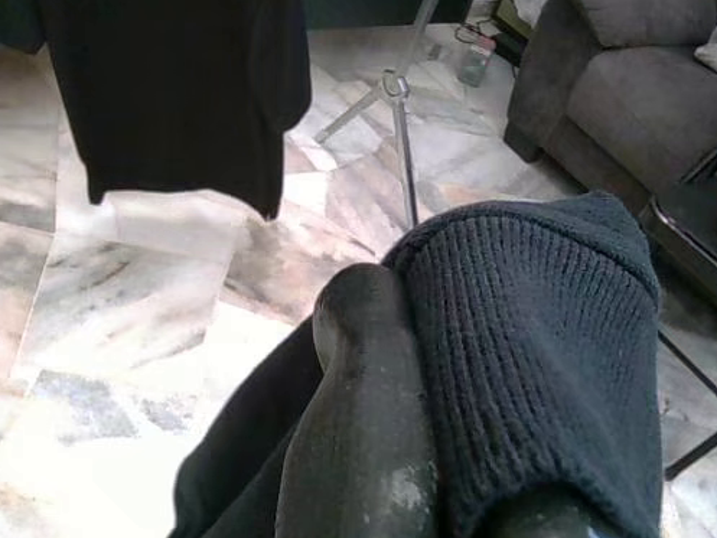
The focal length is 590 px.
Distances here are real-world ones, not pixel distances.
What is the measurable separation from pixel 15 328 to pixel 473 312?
1.112 m

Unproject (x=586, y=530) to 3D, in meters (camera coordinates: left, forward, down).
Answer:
(-0.026, 0.066, 0.030)

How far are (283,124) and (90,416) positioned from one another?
0.550m

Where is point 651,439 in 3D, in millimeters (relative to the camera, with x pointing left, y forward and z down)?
(-45, 89, 26)

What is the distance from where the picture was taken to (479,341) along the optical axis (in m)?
0.073

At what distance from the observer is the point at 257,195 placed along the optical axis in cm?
113.0

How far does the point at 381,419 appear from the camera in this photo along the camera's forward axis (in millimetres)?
63

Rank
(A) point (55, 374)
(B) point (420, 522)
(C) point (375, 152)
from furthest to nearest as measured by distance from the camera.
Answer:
(C) point (375, 152) > (A) point (55, 374) > (B) point (420, 522)

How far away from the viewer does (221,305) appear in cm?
115.0

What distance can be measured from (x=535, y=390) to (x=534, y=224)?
35 millimetres

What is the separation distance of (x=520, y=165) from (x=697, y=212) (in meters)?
0.735

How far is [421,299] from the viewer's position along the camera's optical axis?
86mm

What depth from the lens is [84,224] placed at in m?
1.201

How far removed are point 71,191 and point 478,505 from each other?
1.348m

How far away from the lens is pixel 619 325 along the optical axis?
87 millimetres

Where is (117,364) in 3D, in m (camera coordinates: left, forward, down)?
(0.407, 1.016, 0.162)

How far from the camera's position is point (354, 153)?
5.214 ft

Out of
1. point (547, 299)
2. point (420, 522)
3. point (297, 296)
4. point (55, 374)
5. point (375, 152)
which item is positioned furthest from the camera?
point (375, 152)

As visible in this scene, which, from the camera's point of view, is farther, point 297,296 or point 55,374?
point 297,296

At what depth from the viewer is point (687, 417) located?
128.2 centimetres

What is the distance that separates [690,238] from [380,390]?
1.115 meters

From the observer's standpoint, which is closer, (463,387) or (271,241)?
(463,387)
